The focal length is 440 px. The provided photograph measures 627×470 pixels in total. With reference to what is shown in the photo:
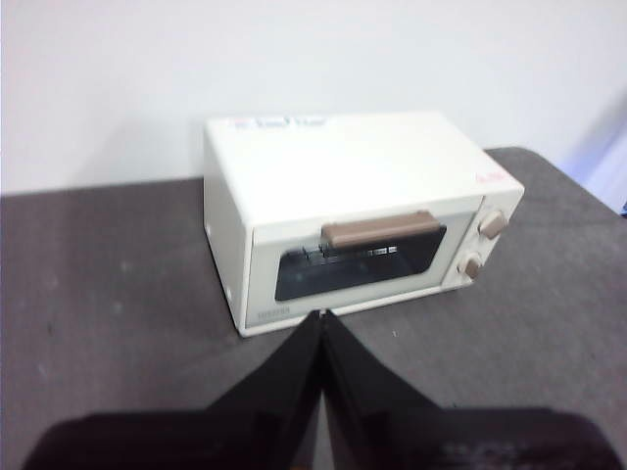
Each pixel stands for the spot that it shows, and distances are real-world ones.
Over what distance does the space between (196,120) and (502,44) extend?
0.62m

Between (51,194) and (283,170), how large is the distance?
1.462 feet

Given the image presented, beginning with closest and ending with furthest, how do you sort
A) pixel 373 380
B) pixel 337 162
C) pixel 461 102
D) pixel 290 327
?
pixel 373 380, pixel 337 162, pixel 290 327, pixel 461 102

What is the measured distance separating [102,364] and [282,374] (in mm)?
500

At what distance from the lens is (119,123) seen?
700 millimetres

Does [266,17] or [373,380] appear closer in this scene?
[373,380]

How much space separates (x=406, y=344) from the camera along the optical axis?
0.60m

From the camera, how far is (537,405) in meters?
0.56

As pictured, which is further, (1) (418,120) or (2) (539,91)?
(2) (539,91)

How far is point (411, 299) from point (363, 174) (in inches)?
9.34

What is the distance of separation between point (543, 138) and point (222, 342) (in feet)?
3.28

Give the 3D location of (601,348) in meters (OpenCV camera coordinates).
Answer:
(0.410, 0.165, 0.655)

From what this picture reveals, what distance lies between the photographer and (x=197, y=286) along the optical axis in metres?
0.62

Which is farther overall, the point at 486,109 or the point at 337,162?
the point at 486,109

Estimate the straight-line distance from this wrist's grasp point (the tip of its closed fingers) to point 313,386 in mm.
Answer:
19

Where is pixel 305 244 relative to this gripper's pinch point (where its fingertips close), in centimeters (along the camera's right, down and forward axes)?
(-1.8, -2.0, 35.4)

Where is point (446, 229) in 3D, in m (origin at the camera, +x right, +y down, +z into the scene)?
(0.157, -0.008, 0.560)

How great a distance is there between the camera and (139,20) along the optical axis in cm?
61.3

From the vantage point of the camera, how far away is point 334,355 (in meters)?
0.10

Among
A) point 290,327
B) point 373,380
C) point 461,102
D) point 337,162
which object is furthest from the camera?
point 461,102

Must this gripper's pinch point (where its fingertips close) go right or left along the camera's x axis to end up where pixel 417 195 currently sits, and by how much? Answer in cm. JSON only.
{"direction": "right", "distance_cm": 11.0}

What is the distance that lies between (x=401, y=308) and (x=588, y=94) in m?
0.85

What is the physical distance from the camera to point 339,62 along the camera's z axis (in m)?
0.78

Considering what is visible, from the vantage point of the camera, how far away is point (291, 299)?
536 millimetres

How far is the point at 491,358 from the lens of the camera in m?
0.61

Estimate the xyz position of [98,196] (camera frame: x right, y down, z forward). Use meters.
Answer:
(-0.365, -0.064, 0.733)

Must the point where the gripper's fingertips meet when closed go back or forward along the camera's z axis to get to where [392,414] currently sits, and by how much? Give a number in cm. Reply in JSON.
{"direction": "back", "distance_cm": 6.6}
